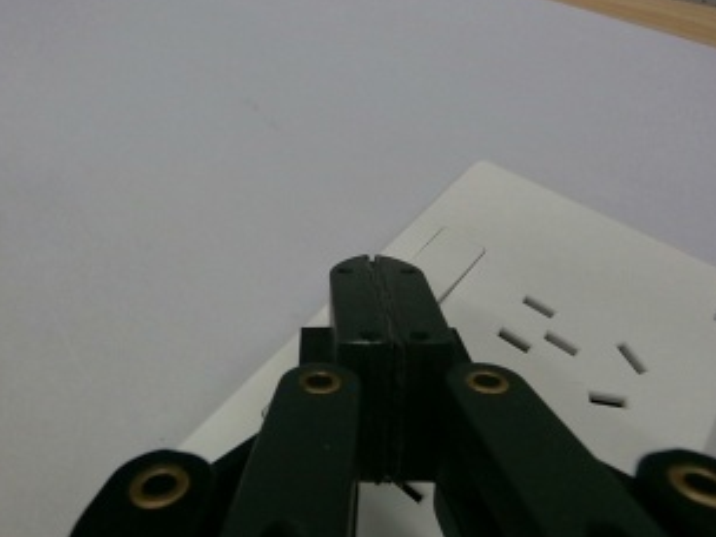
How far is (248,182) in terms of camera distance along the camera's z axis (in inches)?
7.68

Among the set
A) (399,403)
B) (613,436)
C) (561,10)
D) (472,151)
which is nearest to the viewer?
(399,403)

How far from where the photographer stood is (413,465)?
78 millimetres

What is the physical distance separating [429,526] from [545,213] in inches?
3.76

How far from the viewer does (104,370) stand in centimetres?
14.4

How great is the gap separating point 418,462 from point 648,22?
0.331m

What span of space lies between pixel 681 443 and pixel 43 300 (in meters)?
0.178

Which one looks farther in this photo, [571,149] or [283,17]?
[283,17]

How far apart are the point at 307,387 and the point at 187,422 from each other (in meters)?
0.078

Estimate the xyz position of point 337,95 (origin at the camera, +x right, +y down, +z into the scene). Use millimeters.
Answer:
(-9, -79, 233)

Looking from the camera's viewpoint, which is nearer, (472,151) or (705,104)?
(472,151)

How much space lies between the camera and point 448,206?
0.154m

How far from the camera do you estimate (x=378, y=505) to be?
0.298 ft

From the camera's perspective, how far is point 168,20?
27.9 cm

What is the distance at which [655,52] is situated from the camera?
0.257m

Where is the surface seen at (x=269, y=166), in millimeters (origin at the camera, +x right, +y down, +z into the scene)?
(-35, -41, 201)

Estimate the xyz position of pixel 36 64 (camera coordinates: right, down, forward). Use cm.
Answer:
(-16.4, -10.4, 24.9)

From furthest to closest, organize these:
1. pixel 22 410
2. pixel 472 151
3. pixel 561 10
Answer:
1. pixel 561 10
2. pixel 472 151
3. pixel 22 410

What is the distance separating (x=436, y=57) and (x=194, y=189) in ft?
0.457

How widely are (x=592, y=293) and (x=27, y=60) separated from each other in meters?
0.284

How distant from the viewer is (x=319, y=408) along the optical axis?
6.6 cm

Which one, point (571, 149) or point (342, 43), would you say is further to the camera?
point (342, 43)

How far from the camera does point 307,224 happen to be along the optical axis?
181 mm
